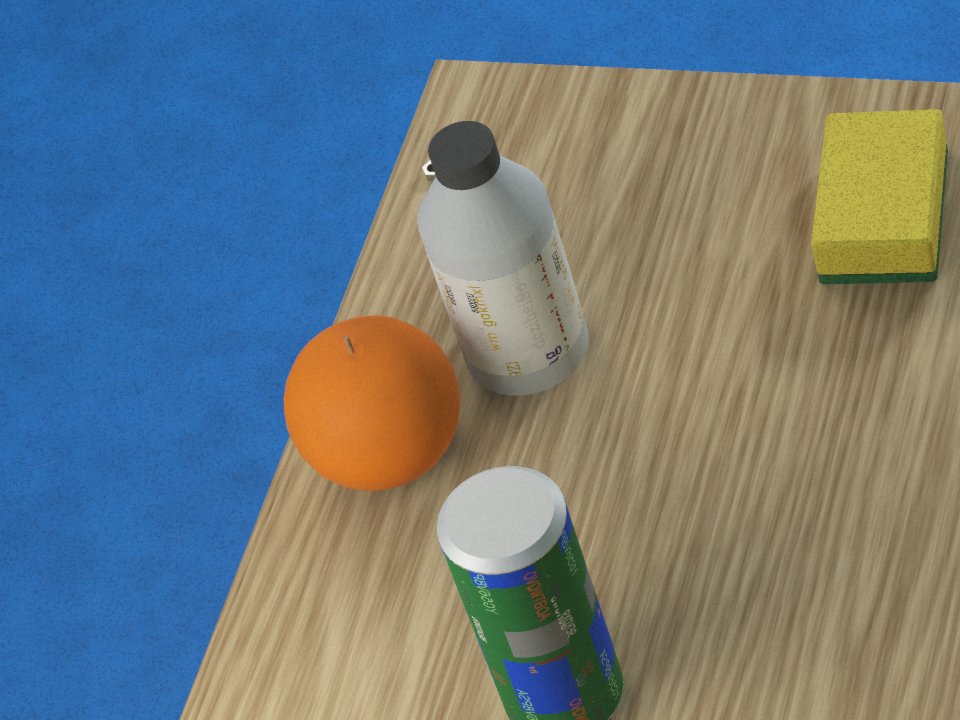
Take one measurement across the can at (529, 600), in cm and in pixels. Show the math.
True size ≈ 5.2 cm
Opposite edges: (470, 620), (591, 580)
Size in pixels = sqrt((591 - 470)^2 + (620 - 580)^2) = 127 px
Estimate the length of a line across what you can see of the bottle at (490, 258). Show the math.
True size ≈ 6.0 cm
Opposite edges: (435, 277), (559, 236)
Size in pixels = sqrt((559 - 435)^2 + (277 - 236)^2) = 131 px
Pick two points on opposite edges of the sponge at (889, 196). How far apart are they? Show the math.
True size ≈ 5.9 cm
Opposite edges: (817, 191), (943, 201)
Size in pixels = sqrt((943 - 817)^2 + (201 - 191)^2) = 126 px
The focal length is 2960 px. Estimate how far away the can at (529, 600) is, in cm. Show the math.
Depth = focal length * true size / size in pixels = 2960 * 5.2 / 127 = 121.2 cm
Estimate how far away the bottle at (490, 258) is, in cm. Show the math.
Depth = focal length * true size / size in pixels = 2960 * 6.0 / 131 = 135.6 cm
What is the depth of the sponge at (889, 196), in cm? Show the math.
Depth = focal length * true size / size in pixels = 2960 * 5.9 / 126 = 138.6 cm
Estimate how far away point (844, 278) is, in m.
1.392
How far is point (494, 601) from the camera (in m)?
1.186
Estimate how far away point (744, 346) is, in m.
1.386
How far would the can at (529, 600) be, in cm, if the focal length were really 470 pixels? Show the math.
Depth = focal length * true size / size in pixels = 470 * 5.2 / 127 = 19.2 cm
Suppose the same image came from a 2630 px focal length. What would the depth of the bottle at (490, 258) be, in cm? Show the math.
Depth = focal length * true size / size in pixels = 2630 * 6.0 / 131 = 120.5 cm
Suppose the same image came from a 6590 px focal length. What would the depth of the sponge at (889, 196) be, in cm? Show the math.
Depth = focal length * true size / size in pixels = 6590 * 5.9 / 126 = 308.6 cm
